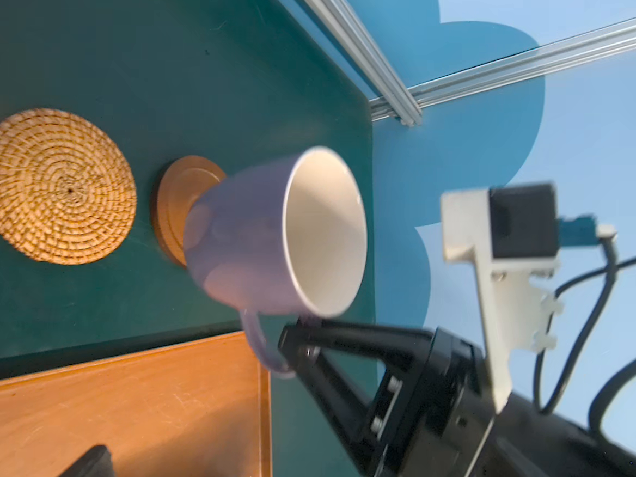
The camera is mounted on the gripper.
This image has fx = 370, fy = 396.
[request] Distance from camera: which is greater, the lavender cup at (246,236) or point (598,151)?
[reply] point (598,151)
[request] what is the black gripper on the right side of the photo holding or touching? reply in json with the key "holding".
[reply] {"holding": "purple mug"}
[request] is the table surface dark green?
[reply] yes, the table surface is dark green.
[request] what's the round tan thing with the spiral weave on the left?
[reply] it's a woven mat or coaster.
